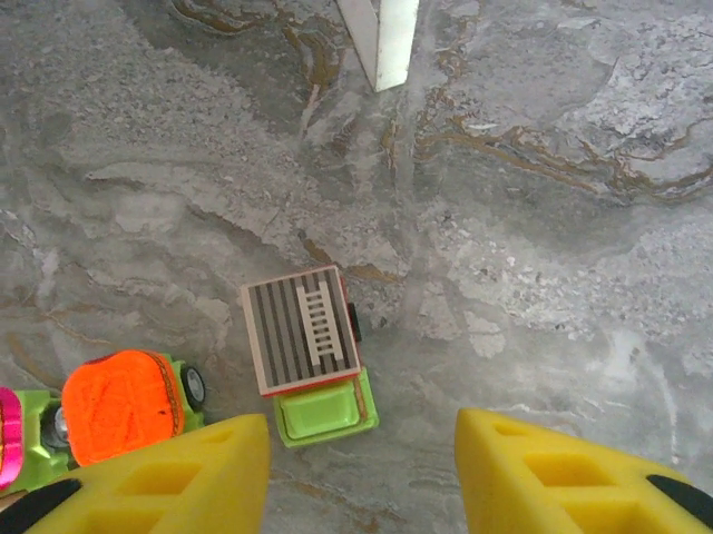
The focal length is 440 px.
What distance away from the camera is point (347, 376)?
0.110 metres

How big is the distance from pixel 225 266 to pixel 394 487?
0.301ft

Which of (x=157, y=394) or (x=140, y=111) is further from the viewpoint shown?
(x=140, y=111)

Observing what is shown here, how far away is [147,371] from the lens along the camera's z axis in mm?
113

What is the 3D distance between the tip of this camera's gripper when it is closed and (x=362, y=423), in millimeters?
33

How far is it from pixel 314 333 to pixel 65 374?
0.311ft

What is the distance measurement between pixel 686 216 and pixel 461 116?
8.7 centimetres

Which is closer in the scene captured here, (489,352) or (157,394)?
(157,394)

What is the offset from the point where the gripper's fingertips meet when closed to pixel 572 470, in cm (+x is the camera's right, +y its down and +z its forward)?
(3.4, -0.2, -2.2)

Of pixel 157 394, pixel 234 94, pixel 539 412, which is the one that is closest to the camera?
pixel 157 394

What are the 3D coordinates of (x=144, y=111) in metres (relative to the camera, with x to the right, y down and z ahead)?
(-0.080, -0.058, 0.161)

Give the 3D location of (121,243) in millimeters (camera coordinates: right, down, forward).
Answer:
(-83, -9, 152)

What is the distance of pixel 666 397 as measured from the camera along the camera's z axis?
0.465 feet

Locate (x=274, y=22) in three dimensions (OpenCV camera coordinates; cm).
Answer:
(-3.2, -9.5, 16.7)

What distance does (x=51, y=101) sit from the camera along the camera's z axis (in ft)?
0.531

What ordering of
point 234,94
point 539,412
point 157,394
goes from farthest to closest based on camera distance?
point 234,94 → point 539,412 → point 157,394

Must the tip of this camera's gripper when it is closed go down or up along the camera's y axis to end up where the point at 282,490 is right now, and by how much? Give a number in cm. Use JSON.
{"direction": "down", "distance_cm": 3.5}

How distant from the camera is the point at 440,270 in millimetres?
150

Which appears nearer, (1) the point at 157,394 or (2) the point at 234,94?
(1) the point at 157,394

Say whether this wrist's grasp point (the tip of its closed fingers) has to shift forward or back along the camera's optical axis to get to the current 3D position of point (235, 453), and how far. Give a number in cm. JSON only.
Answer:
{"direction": "back", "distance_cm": 2.1}

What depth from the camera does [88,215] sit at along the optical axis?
0.505ft

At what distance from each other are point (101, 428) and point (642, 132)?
0.198 m

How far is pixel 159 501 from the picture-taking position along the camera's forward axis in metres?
0.059

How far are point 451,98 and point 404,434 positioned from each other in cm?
12.1

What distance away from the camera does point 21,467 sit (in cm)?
12.0

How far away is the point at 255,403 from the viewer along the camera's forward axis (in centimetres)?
14.2

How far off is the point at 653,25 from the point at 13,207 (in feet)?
0.816
